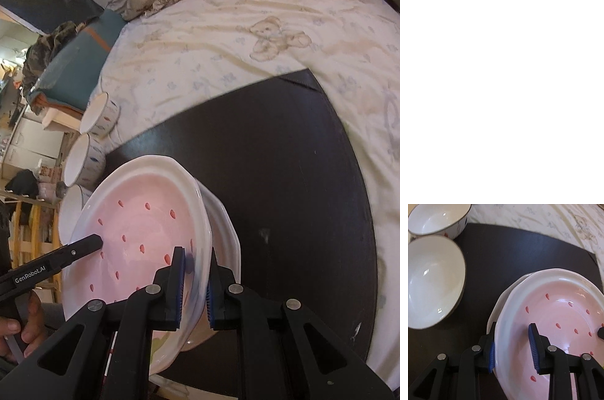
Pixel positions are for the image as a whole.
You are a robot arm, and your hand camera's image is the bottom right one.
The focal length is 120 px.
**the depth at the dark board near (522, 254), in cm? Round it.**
about 20 centimetres

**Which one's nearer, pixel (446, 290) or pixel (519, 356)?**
pixel (519, 356)

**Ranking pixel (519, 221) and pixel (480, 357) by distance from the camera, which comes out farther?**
pixel (519, 221)

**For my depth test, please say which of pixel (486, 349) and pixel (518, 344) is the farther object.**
pixel (518, 344)

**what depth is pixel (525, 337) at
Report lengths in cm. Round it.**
about 13 centimetres

